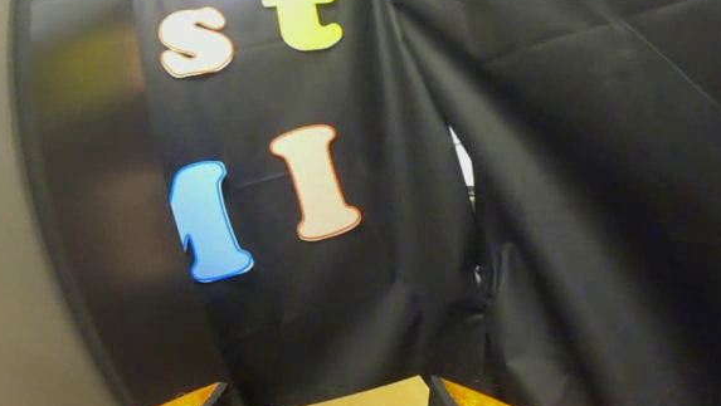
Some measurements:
How far does the camera sit from the surface at column 365, row 126?
a. 160 cm b. 105 cm c. 244 cm
b
Find out if the surface at column 464, row 171 is farther than 200 cm from the camera
a. Yes b. No
b
Report the depth value at the surface at column 220, row 147.
a. 92 cm b. 35 cm c. 57 cm
a
In this picture, how far from the camera is the surface at column 519, row 108?
a. 37 cm b. 19 cm c. 9 cm d. 72 cm
d
So is the surface at column 210, row 170 further from the camera than 190 cm, would you say?
a. No b. Yes
a
what's the real distance the surface at column 595, row 19 to the surface at column 519, row 108
a. 27 cm b. 10 cm c. 16 cm d. 6 cm
a
How far does the camera sit from the surface at column 595, row 19?
a. 102 cm b. 50 cm
b
How far into the scene is the surface at column 185, row 372, counting from the camera?
a. 15 cm b. 66 cm c. 40 cm d. 25 cm
c
